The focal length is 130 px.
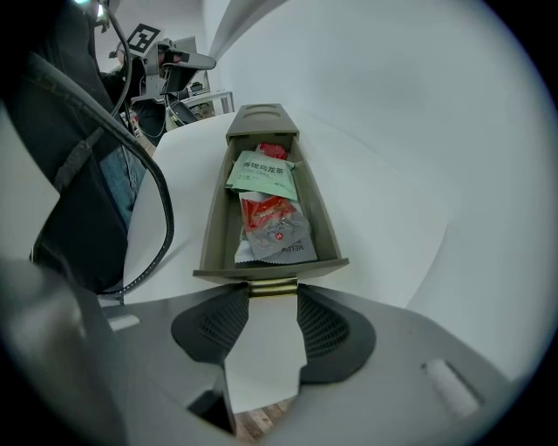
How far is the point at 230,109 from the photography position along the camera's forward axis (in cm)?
161.9

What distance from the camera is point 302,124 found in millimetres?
389

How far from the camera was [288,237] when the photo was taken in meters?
0.131

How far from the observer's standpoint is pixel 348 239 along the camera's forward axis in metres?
0.164

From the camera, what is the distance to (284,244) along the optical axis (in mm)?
128

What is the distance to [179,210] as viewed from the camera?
0.613 ft

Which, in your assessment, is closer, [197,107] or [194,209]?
[194,209]

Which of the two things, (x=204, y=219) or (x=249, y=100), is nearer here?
(x=204, y=219)

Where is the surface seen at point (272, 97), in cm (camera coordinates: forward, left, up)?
(63.7, 2.8, 75.5)

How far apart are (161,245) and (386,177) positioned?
1.464 ft

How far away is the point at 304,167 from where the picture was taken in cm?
16.4

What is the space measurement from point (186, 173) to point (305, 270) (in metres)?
0.288

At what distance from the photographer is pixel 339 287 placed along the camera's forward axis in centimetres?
13.2

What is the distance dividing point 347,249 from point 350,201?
0.282 feet

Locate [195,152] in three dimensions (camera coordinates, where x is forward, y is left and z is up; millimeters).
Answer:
(285, 208, 174)

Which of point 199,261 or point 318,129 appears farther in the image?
point 318,129

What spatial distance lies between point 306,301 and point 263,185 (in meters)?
0.129
